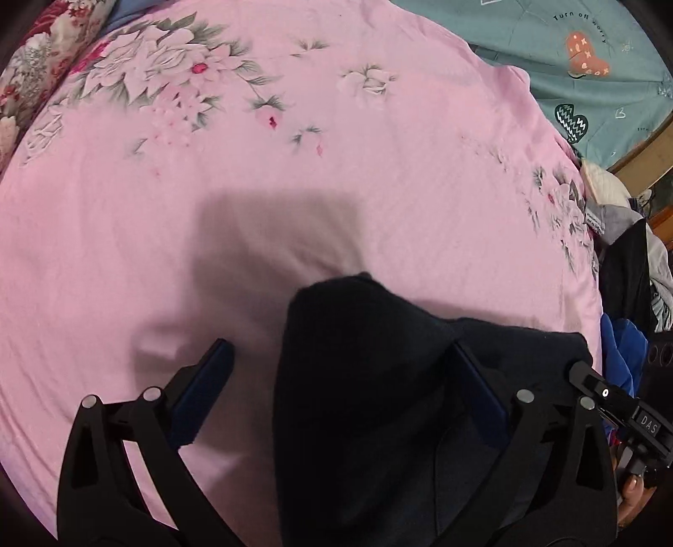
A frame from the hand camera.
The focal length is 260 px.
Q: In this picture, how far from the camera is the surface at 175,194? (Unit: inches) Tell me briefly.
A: The surface at 175,194 is at a depth of 4.9 in.
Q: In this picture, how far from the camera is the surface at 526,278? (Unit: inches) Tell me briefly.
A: The surface at 526,278 is at a depth of 8.0 in.
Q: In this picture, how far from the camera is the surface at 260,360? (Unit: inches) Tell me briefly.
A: The surface at 260,360 is at a depth of 4.6 in.
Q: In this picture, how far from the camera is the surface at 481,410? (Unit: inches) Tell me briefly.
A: The surface at 481,410 is at a depth of 2.9 in.
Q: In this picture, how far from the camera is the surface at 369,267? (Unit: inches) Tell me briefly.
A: The surface at 369,267 is at a depth of 6.0 in.
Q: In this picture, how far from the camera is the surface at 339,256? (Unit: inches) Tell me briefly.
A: The surface at 339,256 is at a depth of 5.8 in.
